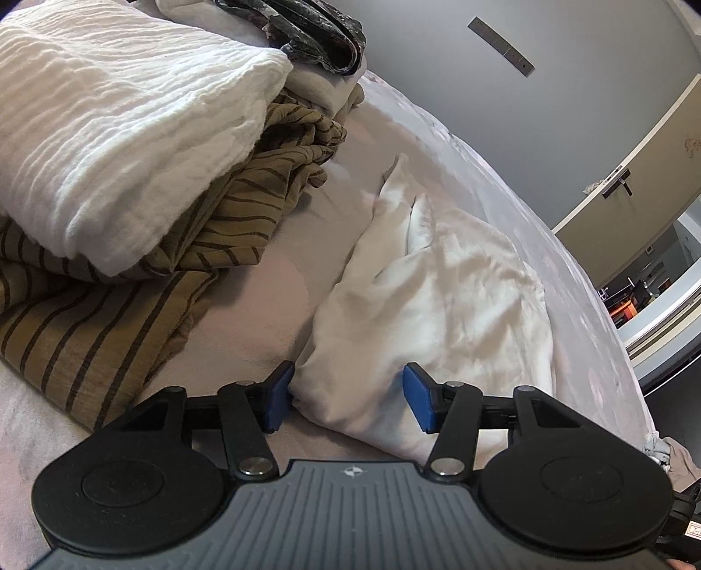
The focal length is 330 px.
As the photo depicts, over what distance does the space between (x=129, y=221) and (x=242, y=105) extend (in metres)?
0.082

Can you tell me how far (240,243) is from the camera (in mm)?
140

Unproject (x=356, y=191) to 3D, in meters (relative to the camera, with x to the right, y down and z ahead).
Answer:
(0.005, -0.092, 0.289)

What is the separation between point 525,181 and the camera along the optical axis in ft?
5.496

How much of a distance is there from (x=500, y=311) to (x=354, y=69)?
0.278 m

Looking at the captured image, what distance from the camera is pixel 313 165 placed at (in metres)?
0.201

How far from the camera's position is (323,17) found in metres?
0.221

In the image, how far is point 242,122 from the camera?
120mm

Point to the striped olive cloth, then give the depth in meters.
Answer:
(145, 298), 0.103 meters

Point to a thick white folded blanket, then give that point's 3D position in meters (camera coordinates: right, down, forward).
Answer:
(131, 131), at (-0.063, -0.046, 0.069)

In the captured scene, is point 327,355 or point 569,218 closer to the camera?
point 327,355

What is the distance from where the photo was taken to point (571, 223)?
1632 mm

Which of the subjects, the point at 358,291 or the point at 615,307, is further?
the point at 615,307

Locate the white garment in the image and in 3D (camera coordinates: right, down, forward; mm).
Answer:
(438, 298), at (56, 4, 204)

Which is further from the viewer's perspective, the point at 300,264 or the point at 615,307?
the point at 615,307

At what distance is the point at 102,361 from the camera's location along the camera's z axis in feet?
0.265

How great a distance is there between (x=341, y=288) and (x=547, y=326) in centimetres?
27.7

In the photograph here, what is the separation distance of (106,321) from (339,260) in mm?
154

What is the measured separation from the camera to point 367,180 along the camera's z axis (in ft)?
1.047

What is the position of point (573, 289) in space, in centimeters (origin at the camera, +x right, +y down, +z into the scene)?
(56.9, -0.6, 69.2)
